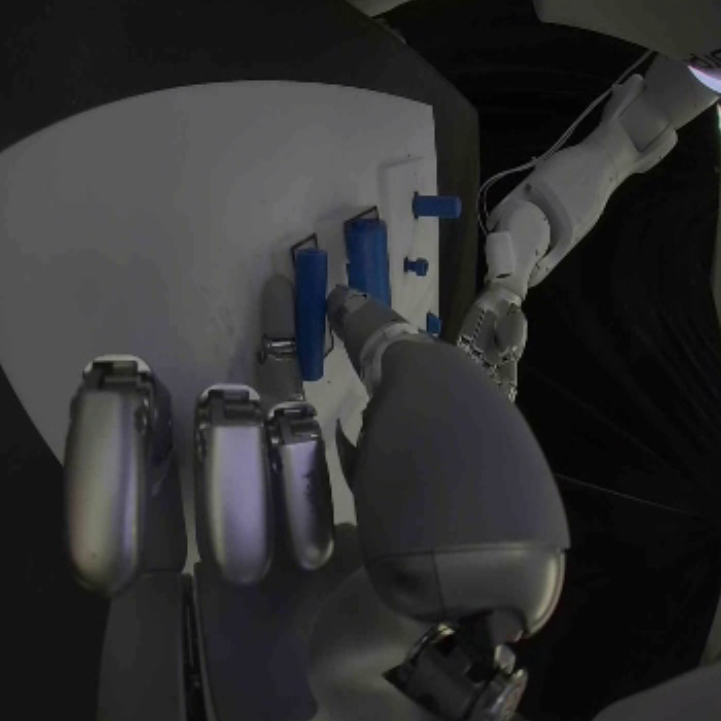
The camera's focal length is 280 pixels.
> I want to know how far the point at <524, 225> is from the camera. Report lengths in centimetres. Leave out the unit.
35.0
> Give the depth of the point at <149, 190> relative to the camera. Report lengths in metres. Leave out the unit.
0.075
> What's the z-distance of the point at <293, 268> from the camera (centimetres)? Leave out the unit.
14.1
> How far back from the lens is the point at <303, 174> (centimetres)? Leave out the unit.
13.7
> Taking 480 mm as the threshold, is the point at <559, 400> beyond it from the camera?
Yes
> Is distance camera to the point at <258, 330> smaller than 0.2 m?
Yes
